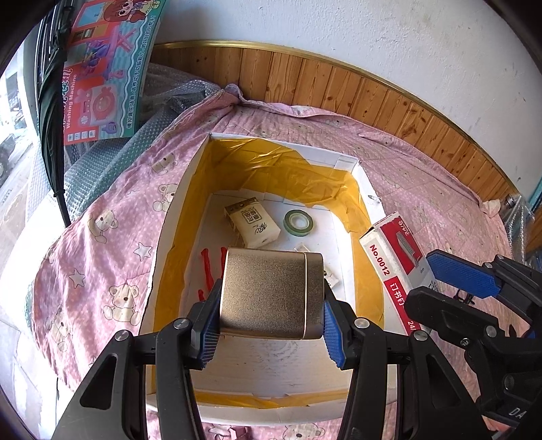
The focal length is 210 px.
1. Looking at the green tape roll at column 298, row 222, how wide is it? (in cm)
4.9 centimeters.
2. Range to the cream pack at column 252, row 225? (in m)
0.296 meters.
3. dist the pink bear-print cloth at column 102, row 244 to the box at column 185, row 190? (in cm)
17.0 centimeters.
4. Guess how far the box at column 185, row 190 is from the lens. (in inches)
8.3 inches.
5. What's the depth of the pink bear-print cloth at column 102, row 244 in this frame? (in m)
0.233 meters.
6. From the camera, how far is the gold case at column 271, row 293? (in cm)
9.7 centimeters.
